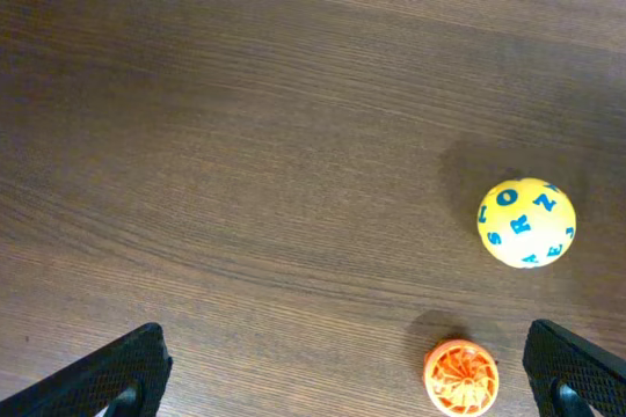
Quick one, camera's view: which side of the ball near <525, 212> is farther from the gripper, left or right?
right

Sweeping your gaze down the frame from its upper edge, which would you notice first, the orange ridged disc near <460, 371> or the ball near <525, 212>?
the ball

